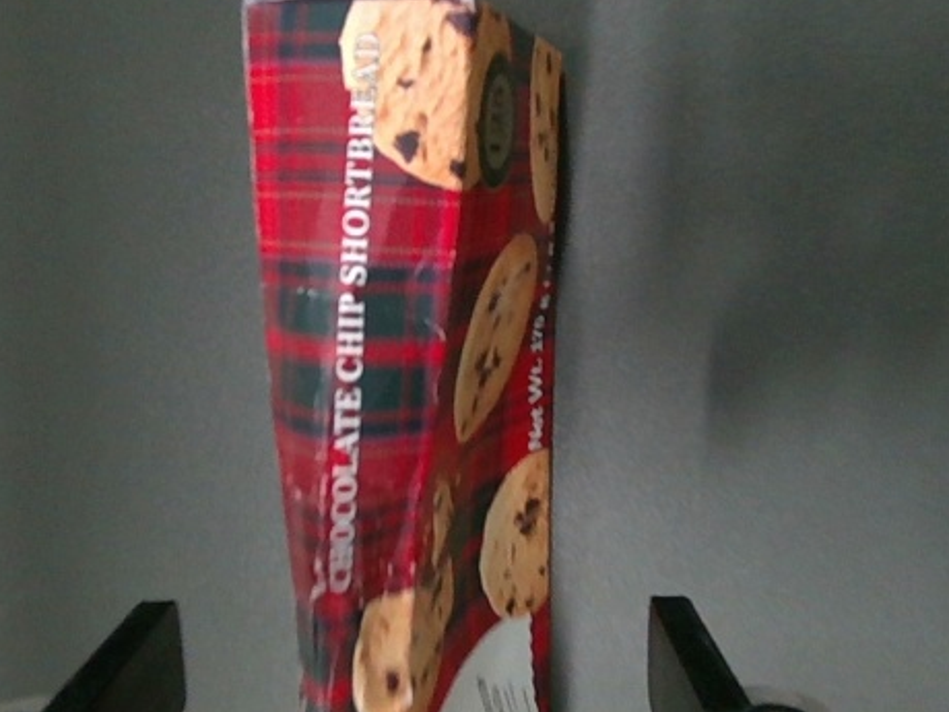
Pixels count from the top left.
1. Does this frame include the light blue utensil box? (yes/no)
No
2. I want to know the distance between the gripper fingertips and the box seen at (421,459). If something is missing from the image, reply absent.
My estimate: 0.040m.
